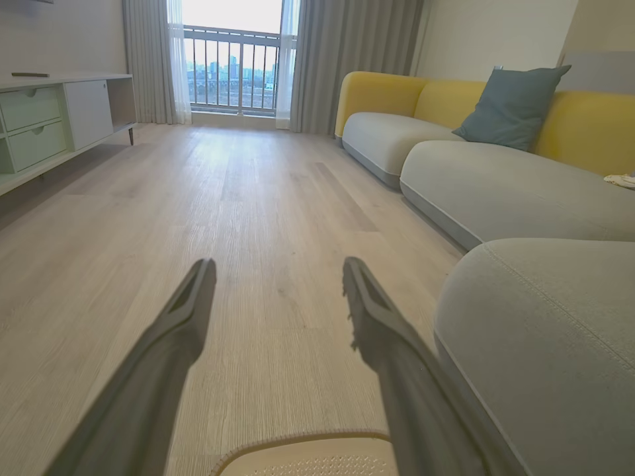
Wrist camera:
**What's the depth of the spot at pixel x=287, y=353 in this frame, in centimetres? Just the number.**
77.8

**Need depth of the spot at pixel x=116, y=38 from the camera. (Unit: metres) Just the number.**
2.524

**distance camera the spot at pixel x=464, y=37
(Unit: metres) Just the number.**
2.708

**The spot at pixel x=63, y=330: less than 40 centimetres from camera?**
no

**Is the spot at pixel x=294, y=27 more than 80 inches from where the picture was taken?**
yes

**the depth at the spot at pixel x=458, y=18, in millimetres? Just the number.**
2769

